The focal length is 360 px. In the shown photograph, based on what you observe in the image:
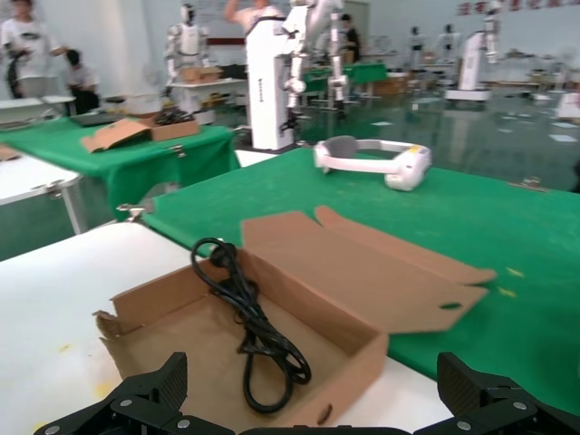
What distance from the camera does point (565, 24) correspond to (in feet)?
14.663

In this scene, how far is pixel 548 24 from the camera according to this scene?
4.566 m

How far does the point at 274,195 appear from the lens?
0.747 meters

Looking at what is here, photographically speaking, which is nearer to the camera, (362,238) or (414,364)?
(414,364)

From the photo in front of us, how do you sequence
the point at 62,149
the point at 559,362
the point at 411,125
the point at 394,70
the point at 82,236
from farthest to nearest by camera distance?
the point at 394,70, the point at 411,125, the point at 62,149, the point at 82,236, the point at 559,362

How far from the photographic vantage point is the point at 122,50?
4.252 m

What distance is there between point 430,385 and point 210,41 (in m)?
5.324

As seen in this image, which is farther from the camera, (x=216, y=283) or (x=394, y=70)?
(x=394, y=70)

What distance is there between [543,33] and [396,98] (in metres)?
2.009

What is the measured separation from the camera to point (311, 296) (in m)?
0.405

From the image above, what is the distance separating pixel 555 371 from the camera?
0.335 m

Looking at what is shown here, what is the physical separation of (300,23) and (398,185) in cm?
202.4

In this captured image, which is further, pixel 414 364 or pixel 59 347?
pixel 59 347

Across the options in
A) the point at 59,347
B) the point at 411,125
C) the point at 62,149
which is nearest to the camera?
the point at 59,347

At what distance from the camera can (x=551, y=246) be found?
52.6cm

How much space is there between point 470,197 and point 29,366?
74.0 cm

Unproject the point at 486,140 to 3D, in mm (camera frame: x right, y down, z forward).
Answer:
(1930, -778, 3495)

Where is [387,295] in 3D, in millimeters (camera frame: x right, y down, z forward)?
(111, 89, 412)

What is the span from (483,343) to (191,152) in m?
1.136

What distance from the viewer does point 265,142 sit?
2731 millimetres

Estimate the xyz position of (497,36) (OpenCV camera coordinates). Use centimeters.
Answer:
(265.3, -235.0, 451.2)

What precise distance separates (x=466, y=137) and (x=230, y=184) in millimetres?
3510

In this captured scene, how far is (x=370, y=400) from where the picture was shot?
330 mm
